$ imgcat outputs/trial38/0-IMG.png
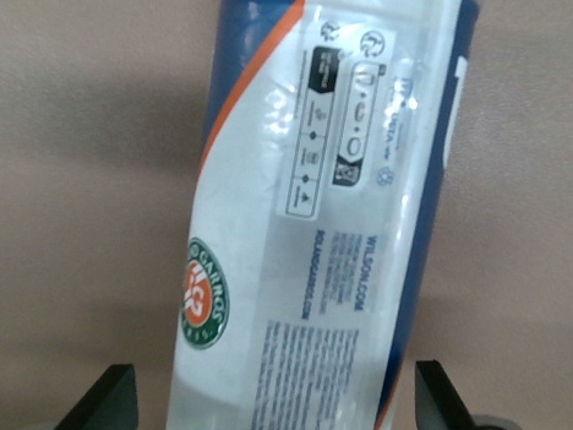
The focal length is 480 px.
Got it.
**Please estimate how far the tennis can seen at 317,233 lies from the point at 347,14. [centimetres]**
5.2 cm.

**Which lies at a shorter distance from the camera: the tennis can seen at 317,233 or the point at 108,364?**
The tennis can seen at 317,233.

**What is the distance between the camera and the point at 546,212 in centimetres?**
17.4 cm.

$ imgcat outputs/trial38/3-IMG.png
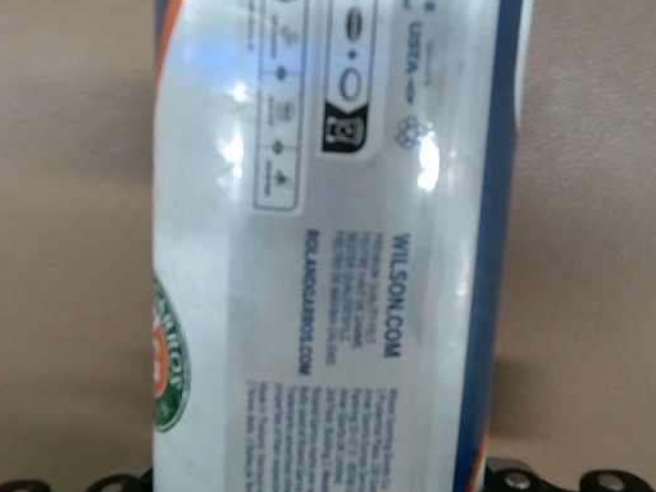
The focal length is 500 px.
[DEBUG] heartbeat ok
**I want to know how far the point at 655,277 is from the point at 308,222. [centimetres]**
12.2 cm.

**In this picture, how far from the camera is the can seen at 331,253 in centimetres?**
7.6 cm.

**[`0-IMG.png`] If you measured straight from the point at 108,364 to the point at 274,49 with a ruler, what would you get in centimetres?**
15.3 cm.

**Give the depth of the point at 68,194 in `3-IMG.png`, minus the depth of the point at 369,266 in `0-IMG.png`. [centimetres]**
4.8 cm.

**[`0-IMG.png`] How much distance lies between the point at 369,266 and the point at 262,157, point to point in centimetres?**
3.9 cm.

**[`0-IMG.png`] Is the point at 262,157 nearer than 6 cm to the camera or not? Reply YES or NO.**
NO.

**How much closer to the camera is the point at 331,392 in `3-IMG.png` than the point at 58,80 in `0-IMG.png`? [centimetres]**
10.0 cm.

